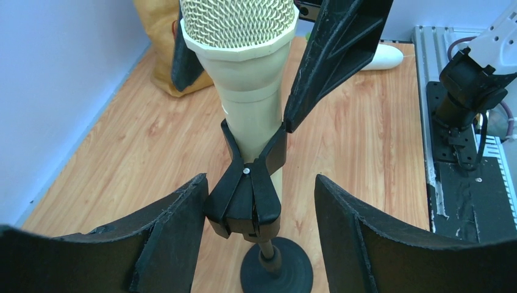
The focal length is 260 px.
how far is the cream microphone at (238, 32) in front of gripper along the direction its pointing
I'd say 1.2 centimeters.
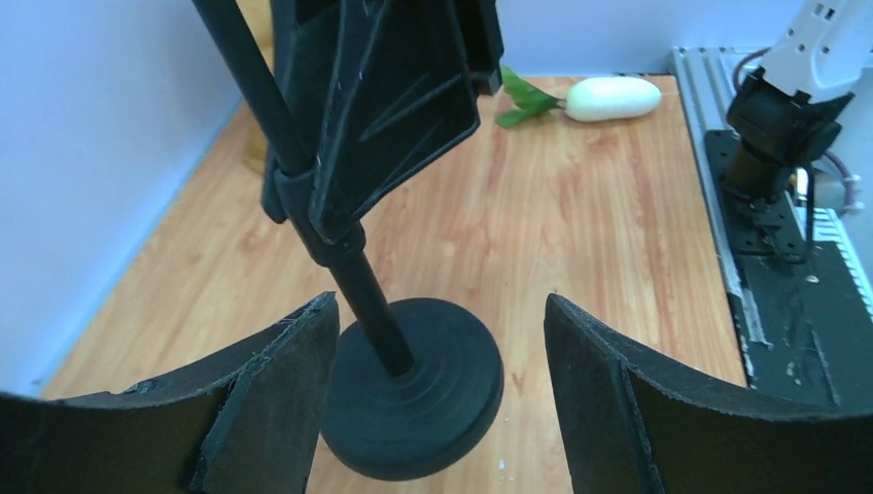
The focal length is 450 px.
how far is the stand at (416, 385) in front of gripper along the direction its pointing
I'd say 1.3 centimeters.
